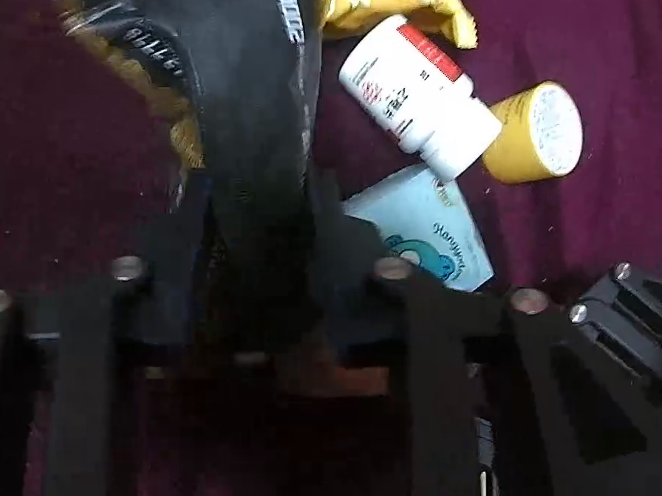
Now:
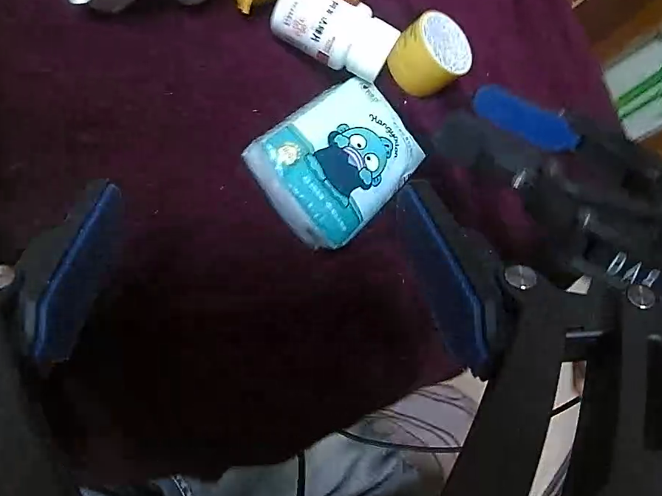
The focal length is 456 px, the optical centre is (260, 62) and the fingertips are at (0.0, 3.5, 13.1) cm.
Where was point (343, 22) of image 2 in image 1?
[430, 99]
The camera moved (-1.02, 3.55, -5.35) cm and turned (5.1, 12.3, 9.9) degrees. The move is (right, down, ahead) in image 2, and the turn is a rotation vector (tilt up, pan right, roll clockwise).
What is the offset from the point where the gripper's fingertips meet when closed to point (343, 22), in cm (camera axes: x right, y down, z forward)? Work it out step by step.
Same point in image 1: (430, 99)
Lens distortion: small
Corrected for the turn = (430, 99) rotated by (-5.1, -12.3, -9.9) degrees = (334, 117)
Shift in y = 117 - 22 = 95 px
Pixels from centre = 117 - 62 = 55 px
Depth = (focal length × move down - pixels from centre × move ahead) / shift = (456 × 3.55 - 55 × (-5.35)) / 95 = (1618.8 - (-294.25)) / 95 = 1913.05 / 95 = 20.1 cm
Right of the camera = (x - centre x) × depth / focal length = (343 - 260) × 20.1 / 456 = 3.7 cm
Down from the camera = (y - centre y) × depth / focal length = (22 - 62) × 20.1 / 456 = -1.8 cm
Offset = (right, down, depth) - fingertips = (3.7, -1.8, 20.1) - (0.0, 3.5, 13.1) = (3.7, -5.3, 7.0) cm
Between the fingers? no
